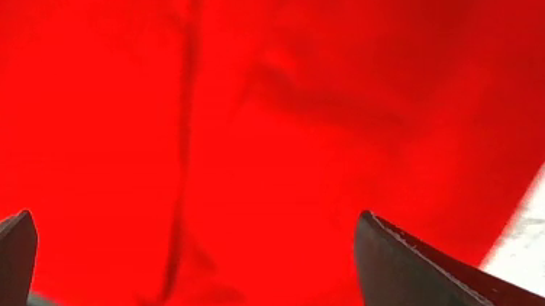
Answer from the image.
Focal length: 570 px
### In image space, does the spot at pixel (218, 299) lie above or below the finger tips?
Below.

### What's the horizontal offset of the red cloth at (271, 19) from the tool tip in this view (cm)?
3.0 cm right.

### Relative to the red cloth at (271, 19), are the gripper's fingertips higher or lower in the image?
Lower.

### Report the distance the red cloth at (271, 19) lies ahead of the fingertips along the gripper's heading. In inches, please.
3.8 in.

